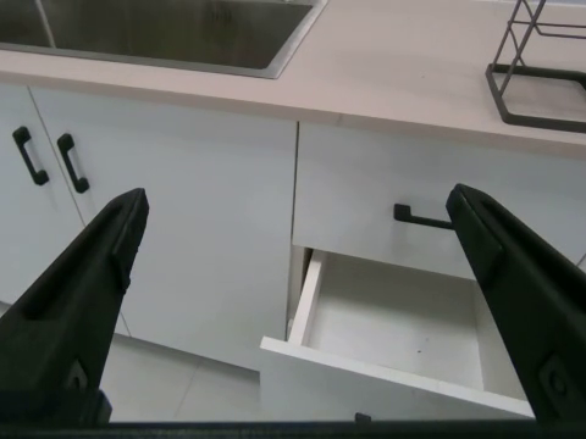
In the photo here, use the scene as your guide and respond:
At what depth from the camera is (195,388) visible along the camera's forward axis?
0.95m

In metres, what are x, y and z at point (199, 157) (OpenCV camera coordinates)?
(-0.132, -0.087, 0.554)

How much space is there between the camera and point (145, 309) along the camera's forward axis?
0.84 meters

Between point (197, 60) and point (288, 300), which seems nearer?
point (288, 300)

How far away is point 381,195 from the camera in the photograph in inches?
20.98

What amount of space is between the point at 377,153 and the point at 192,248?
35.9 centimetres

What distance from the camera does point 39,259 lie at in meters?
0.81

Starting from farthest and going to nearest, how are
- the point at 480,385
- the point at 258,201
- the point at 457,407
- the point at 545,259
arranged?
the point at 480,385 → the point at 258,201 → the point at 457,407 → the point at 545,259

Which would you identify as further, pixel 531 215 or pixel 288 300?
pixel 288 300

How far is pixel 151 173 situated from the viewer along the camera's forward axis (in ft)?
1.94

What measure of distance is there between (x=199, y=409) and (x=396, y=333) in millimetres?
511

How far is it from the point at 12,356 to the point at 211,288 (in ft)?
2.25

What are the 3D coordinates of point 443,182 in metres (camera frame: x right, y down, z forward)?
(0.184, -0.046, 0.502)

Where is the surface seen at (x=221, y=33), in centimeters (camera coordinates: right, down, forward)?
(-15.7, -40.5, 86.1)

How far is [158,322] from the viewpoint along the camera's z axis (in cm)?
86.1

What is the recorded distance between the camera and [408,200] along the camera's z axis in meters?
0.53

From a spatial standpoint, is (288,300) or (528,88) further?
(288,300)

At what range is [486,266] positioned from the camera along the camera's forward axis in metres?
0.11

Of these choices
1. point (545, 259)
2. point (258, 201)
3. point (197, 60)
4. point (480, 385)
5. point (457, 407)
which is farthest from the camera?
point (197, 60)

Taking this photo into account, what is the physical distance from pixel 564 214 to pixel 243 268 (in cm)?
46.3

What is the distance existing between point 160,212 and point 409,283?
0.50 meters

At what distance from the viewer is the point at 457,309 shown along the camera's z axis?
30.20 inches

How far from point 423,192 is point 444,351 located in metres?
0.34
